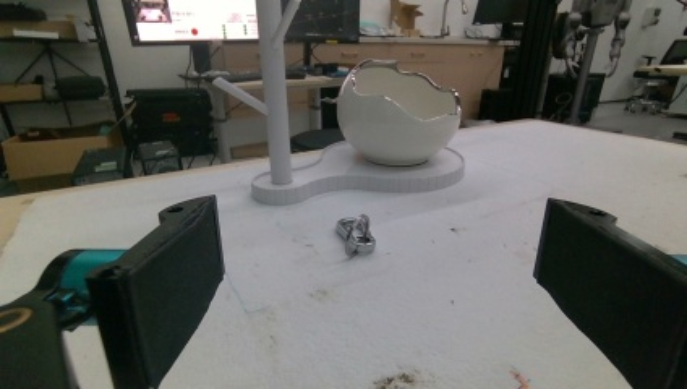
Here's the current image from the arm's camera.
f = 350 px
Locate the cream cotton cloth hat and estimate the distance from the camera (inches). no cream cotton cloth hat in view
